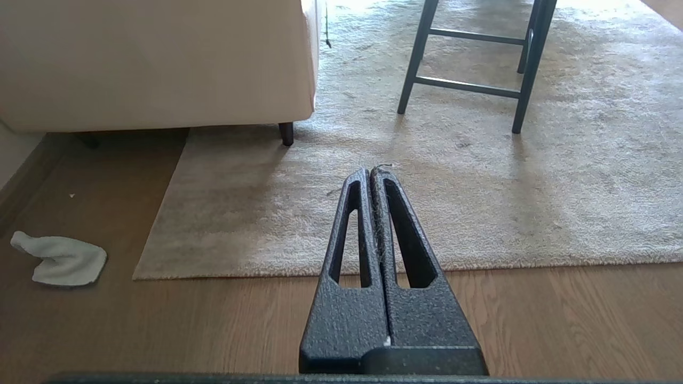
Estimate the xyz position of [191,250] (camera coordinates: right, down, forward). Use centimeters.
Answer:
(-37.8, 14.0, 86.0)

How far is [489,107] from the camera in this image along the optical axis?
1.176 meters

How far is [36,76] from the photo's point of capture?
820mm

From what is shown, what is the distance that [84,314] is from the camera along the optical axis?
77.8 cm

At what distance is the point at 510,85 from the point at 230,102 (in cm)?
99.3

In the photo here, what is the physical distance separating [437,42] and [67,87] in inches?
51.74

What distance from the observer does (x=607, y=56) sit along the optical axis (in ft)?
4.445

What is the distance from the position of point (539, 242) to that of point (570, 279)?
0.339 feet

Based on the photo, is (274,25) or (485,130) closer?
(274,25)

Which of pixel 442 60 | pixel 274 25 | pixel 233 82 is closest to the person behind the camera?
pixel 274 25

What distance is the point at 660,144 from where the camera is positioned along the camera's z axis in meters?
1.039

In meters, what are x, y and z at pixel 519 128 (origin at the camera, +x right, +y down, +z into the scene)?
(0.566, -0.211, 1.078)

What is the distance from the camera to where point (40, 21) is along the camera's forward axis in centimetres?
72.3

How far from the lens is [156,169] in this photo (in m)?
1.052

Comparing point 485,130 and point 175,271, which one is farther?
point 485,130

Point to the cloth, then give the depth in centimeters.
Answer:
(61, 259), 82.2 centimeters

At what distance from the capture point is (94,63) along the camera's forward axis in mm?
798

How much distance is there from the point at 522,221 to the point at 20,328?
120.9 centimetres
